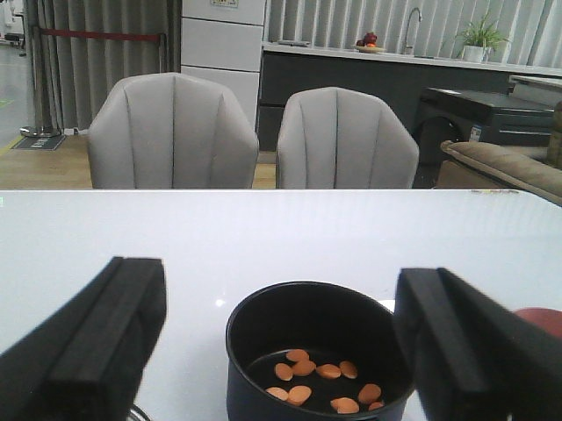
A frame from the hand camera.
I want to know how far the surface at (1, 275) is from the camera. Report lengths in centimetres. 56.3 cm
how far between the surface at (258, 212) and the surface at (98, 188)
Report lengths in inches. 24.5 in
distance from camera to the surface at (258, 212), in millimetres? 823 mm
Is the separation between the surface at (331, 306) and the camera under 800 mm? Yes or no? yes
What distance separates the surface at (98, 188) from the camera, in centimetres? 122.4 cm
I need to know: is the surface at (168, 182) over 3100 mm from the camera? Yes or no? no
